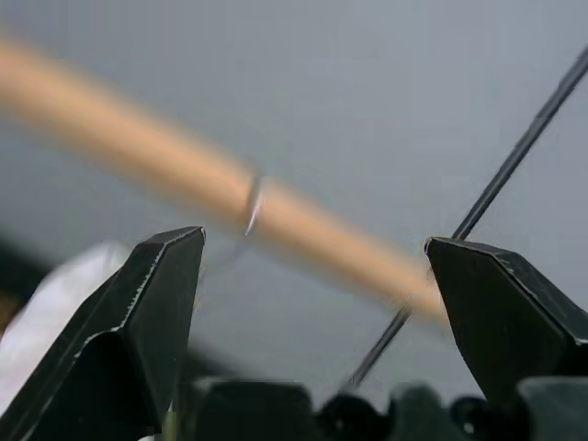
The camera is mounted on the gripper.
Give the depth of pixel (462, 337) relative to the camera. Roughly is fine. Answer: 9 centimeters
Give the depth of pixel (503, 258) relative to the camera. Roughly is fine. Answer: 8 centimeters
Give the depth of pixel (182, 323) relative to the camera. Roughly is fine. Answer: 9 centimeters
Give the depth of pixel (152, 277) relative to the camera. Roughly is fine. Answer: 7 centimeters
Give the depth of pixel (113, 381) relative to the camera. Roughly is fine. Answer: 6 centimeters
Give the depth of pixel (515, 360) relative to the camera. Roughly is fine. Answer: 7 centimeters
